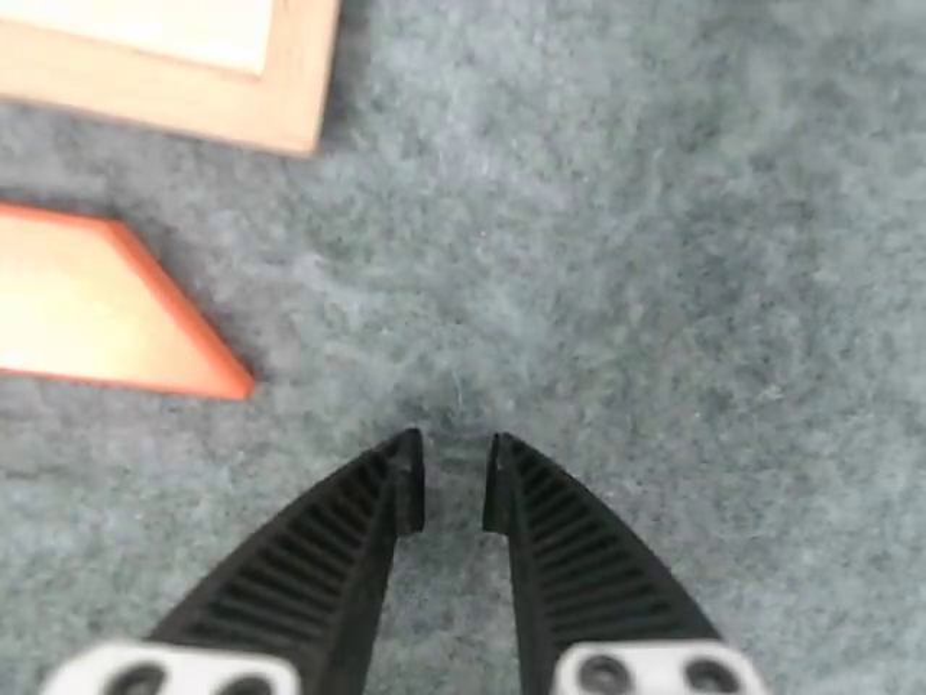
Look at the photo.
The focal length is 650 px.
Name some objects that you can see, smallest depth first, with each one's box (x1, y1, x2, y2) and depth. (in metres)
- orange block: [0, 204, 253, 400]; 0.102 m
- wooden frame: [0, 0, 339, 153]; 0.102 m

